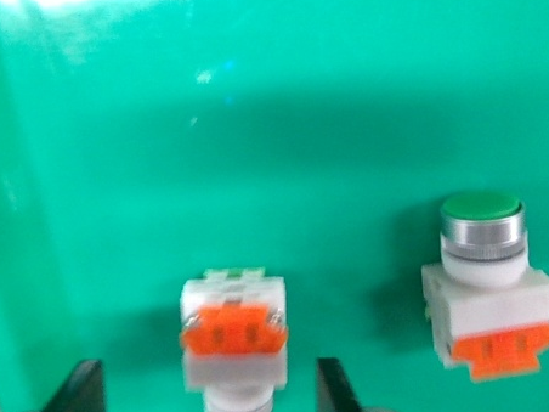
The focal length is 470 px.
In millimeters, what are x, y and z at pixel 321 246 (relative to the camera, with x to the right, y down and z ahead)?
(18, 16, 185)

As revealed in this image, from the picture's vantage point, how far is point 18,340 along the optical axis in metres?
0.160

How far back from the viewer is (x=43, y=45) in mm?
153

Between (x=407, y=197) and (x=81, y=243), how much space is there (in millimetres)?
125

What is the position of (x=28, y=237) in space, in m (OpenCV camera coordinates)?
(-0.090, 0.012, 0.165)

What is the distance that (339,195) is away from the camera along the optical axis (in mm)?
178

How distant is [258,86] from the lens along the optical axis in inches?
6.42

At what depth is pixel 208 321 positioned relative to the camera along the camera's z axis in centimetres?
16.3

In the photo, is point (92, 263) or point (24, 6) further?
point (92, 263)

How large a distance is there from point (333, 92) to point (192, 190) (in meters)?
0.061

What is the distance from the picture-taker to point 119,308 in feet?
0.614

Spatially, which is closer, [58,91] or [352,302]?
[58,91]

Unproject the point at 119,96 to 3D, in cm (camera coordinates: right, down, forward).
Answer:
(-5.4, -3.8, 16.1)

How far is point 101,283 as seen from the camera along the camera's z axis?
0.599 ft

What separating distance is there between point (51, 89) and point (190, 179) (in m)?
0.057

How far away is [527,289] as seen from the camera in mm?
163

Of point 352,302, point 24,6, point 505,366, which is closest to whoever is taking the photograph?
point 24,6

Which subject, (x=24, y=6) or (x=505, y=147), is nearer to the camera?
(x=24, y=6)

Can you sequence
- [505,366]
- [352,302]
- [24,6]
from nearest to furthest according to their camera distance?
[24,6], [505,366], [352,302]

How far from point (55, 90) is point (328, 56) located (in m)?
0.094

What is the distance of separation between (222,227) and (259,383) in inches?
2.31

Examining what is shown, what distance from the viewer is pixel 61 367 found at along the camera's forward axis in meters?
0.179

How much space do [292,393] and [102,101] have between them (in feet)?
0.475
